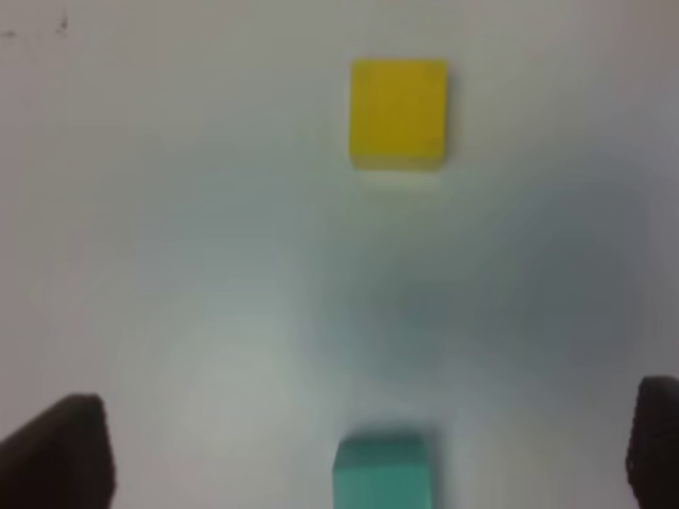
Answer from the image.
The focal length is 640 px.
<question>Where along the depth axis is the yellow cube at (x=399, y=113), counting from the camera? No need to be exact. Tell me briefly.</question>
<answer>Somewhere near 27 cm.</answer>
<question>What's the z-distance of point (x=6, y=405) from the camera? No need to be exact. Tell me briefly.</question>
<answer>Looks like 29 cm.</answer>
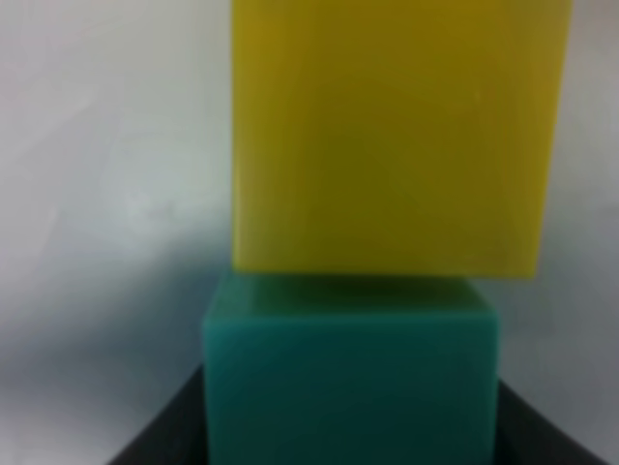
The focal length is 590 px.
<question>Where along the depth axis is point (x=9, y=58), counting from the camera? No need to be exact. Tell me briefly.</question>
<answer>Somewhere near 11 cm.</answer>
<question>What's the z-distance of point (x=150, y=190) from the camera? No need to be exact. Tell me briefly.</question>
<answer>Looks like 12 cm.</answer>
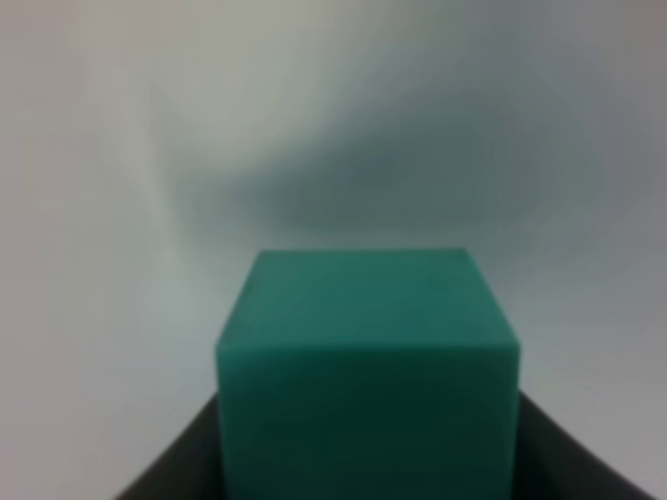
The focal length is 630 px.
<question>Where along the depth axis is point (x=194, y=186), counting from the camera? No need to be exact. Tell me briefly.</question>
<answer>Somewhere near 17 cm.</answer>
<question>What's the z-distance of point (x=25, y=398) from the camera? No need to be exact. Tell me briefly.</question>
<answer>Looks like 19 cm.</answer>
